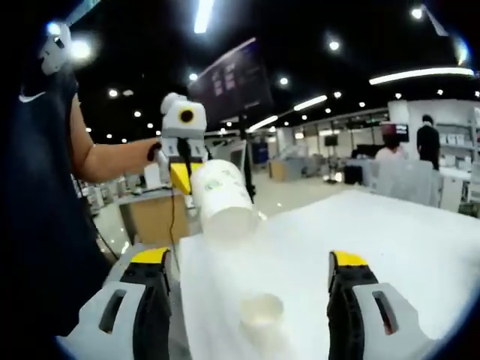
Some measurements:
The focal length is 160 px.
### Edge to edge, how wide is the paper cup @ <229, 217> in cm? Answer in JSON.
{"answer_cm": 4.8}

### Please tell me the depth of the paper cup @ <229, 217> as seen from the camera. Measure in cm. Answer in JSON.
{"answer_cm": 13.1}

